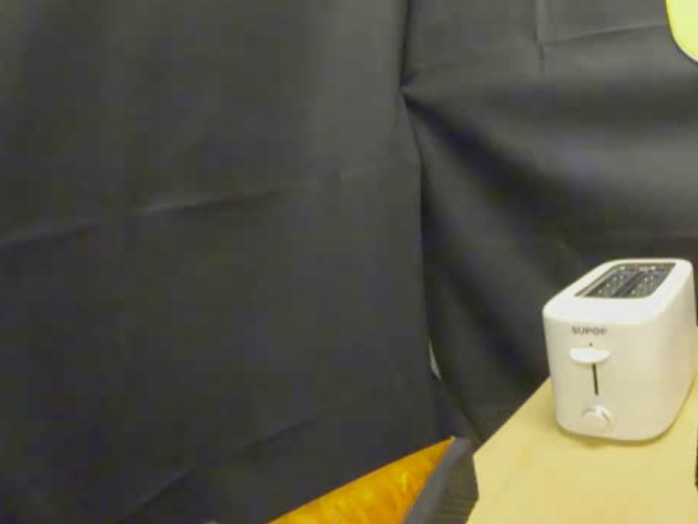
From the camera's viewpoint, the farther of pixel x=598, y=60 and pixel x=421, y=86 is pixel x=421, y=86.
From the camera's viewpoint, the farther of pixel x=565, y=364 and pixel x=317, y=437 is pixel x=317, y=437.
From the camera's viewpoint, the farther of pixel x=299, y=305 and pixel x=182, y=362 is pixel x=299, y=305.
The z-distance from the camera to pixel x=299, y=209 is 76.9 cm.
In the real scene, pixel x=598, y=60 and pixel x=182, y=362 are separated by 83.5 cm, point to point.
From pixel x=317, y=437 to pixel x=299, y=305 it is 24.6 cm.
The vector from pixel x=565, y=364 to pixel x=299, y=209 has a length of 48.8 cm.
